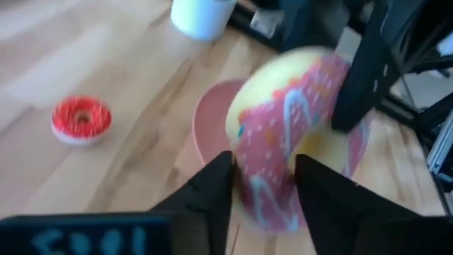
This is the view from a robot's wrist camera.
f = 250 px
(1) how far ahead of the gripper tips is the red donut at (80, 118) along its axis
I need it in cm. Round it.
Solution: 12
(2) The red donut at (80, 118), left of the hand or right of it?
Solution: left
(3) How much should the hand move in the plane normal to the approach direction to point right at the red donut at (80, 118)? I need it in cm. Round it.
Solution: left by 17, down by 2
